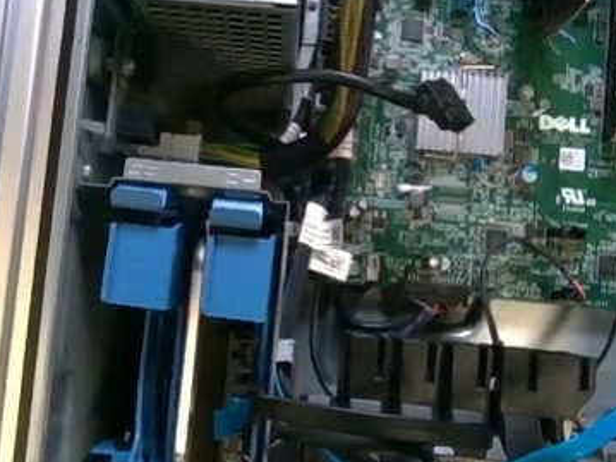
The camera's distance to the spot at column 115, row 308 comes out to 261 mm.
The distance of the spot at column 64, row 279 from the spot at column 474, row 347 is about 164 mm.
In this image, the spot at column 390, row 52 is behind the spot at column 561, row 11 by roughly 51 mm.
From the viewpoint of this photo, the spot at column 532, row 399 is 278 mm away.
